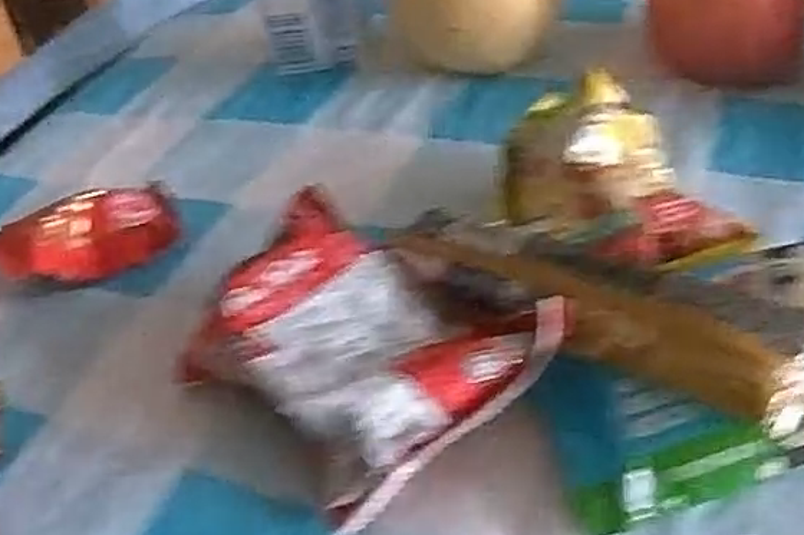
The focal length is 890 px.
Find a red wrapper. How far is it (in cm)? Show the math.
Position in the image: (94, 235)
Endpoints: (67, 198), (101, 280)
Span in pixels = sqrt((101 - 67)^2 + (280 - 198)^2) = 89 px
True span ≈ 3.2 cm
Depth = focal length * true span / span in pixels = 890 * 3.2 / 89 = 32.0 cm
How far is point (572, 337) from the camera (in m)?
0.220
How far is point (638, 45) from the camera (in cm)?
37.8
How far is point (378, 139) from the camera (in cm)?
35.2
